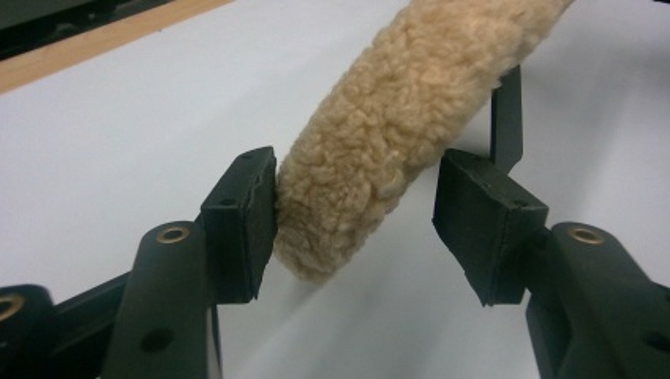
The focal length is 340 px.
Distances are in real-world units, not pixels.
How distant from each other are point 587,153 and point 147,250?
10.77 inches

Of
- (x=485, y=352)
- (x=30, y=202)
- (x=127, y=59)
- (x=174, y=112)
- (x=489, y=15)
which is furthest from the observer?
(x=127, y=59)

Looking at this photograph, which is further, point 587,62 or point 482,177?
point 587,62

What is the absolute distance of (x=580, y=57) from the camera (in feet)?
1.089

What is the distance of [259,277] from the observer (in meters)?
0.088

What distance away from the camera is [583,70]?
31.5 centimetres

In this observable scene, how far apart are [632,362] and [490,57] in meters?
0.069

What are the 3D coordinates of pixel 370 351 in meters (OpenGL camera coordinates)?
(0.015, -0.070, -0.148)

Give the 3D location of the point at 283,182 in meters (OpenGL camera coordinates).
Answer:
(-0.014, 0.002, -0.097)

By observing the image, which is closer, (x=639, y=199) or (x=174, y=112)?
(x=639, y=199)

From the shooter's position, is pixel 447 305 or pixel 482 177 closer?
pixel 482 177

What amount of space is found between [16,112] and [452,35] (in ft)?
1.004

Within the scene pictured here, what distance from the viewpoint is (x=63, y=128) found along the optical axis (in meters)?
0.237

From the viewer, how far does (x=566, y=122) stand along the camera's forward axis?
0.260 m

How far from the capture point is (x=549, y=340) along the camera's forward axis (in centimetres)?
6.9

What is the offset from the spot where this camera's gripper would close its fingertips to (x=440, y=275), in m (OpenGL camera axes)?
(0.048, -0.048, -0.064)

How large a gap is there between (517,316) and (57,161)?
27.9 cm

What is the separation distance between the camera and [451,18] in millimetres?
88

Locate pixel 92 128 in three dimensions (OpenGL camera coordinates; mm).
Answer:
(-170, 43, -238)

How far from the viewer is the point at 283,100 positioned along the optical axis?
26.5 centimetres

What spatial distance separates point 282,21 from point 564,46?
0.291 metres

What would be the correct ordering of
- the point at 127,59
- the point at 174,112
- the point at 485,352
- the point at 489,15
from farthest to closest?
the point at 127,59
the point at 174,112
the point at 485,352
the point at 489,15

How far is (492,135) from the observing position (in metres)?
0.201

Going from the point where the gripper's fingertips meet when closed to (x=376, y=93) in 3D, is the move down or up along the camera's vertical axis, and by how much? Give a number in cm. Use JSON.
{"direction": "up", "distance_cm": 2.0}

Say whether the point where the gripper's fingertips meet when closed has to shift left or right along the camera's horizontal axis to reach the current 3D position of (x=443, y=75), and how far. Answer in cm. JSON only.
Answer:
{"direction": "right", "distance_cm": 2.2}

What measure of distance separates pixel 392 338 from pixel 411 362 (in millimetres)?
12

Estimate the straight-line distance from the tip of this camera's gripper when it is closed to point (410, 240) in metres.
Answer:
0.091
